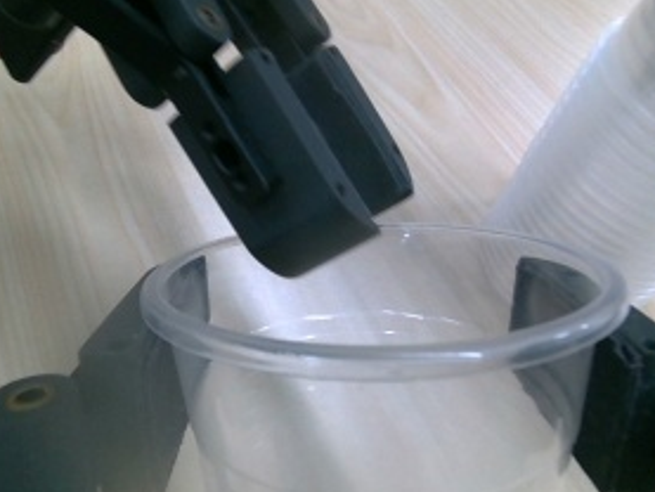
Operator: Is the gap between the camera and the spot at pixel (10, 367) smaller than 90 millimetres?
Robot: No.
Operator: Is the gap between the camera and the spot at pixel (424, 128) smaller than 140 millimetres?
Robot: No.
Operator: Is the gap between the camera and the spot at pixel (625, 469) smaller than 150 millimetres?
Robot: Yes.
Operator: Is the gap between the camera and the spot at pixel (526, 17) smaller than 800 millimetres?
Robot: Yes.
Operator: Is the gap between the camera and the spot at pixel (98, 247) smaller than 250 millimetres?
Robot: Yes.
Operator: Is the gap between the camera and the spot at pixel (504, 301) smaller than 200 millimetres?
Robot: Yes.
